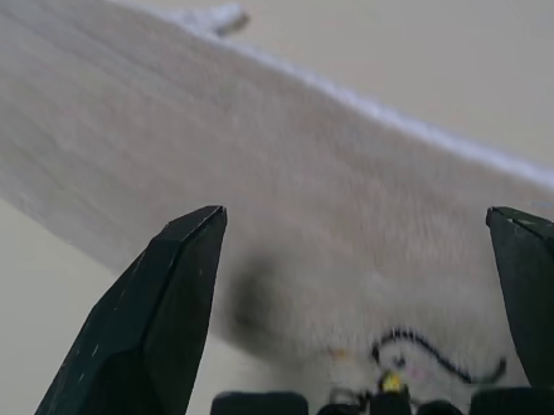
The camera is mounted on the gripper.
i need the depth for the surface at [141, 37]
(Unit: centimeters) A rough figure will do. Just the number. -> 23
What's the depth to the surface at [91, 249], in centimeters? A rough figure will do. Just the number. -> 18
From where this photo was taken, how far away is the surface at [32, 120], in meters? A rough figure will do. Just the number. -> 0.21
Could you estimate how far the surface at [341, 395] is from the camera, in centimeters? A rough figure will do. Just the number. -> 14
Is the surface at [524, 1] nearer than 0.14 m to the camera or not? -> No.
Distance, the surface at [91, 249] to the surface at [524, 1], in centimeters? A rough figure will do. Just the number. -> 22
